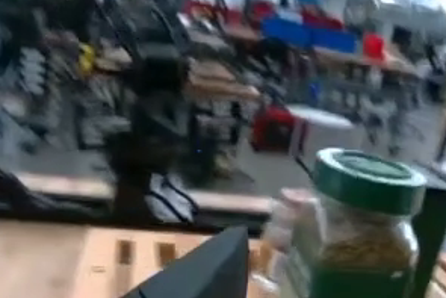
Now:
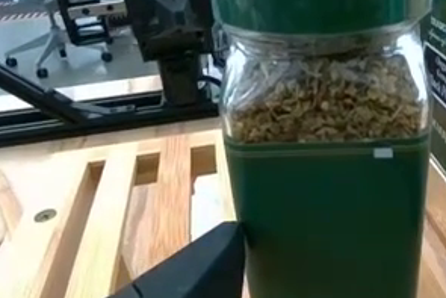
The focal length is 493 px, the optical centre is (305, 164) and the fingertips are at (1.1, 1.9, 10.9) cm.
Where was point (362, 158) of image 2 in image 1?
[384, 276]
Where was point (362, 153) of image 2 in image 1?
[385, 273]
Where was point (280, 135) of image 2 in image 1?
[350, 260]
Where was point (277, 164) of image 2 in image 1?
[341, 276]
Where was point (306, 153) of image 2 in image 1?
[358, 271]
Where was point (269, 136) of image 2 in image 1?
[345, 261]
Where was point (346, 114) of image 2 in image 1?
[384, 253]
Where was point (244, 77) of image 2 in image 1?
[333, 225]
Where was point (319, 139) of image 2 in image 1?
[367, 265]
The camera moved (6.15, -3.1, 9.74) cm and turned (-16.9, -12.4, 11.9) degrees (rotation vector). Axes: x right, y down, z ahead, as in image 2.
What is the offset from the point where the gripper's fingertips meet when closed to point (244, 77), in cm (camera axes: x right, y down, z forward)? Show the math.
In image 1: (333, 225)
Lens distortion: small
With the camera's turn undone = (333, 225) rotated by (16.9, 12.4, -11.9) degrees = (441, 59)
Shift in x = 441 - 244 = 197 px
Pixels from centre = 441 - 305 = 136 px
Depth = (focal length * move right - pixels from centre * move ahead) / shift = (493 * 6.15 - 136 * 9.74) / 197 = (3031.95 - 1324.64) / 197 = 1707.31 / 197 = 8.7 cm
Right of the camera = (x - centre x) * depth / focal length = (244 - 305) * 8.7 / 493 = -1.1 cm
Down from the camera = (y - centre y) * depth / focal length = (77 - 164) * 8.7 / 493 = -1.5 cm
From the fingertips = (right, down, depth) - fingertips = (-1.1, -1.5, 8.7) - (1.1, 1.9, 10.9) = (-2.2, -3.4, -2.2) cm
Between the fingers? no
